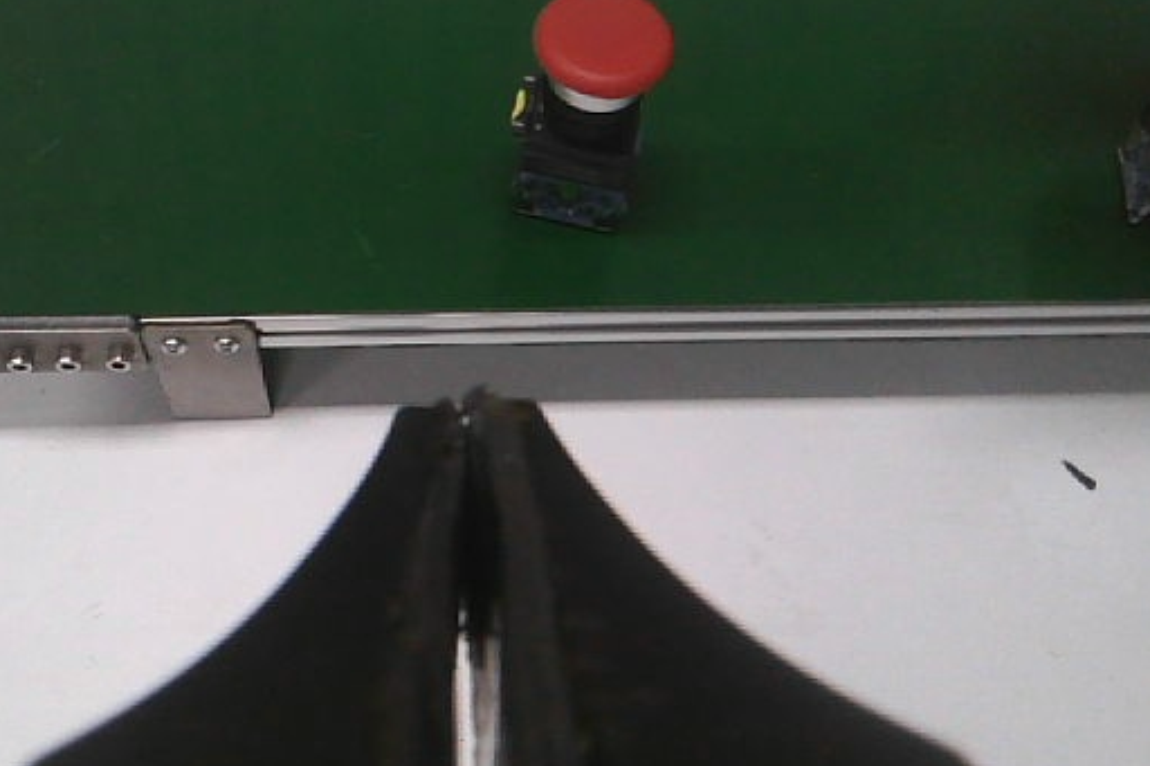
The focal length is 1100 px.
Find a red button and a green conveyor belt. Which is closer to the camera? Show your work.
Red button: at (600, 37), depth ≈ 30.1 cm
Green conveyor belt: at (167, 138), depth ≈ 36.2 cm
Comparison: 30.1 < 36.2
Answer: red button
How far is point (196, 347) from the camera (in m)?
0.336
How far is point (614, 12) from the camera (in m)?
0.306
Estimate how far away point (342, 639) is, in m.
0.073
